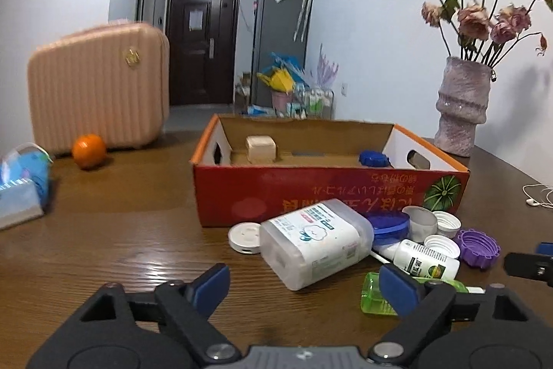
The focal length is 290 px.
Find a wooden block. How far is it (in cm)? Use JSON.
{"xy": [261, 148], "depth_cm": 44.7}
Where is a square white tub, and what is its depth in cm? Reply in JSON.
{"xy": [315, 240], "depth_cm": 22.2}
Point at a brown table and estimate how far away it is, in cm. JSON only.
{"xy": [115, 240], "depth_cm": 25.2}
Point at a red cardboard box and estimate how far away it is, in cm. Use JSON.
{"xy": [330, 194], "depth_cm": 29.7}
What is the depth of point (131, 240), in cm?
25.6
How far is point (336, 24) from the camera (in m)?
1.965
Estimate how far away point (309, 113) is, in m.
2.058
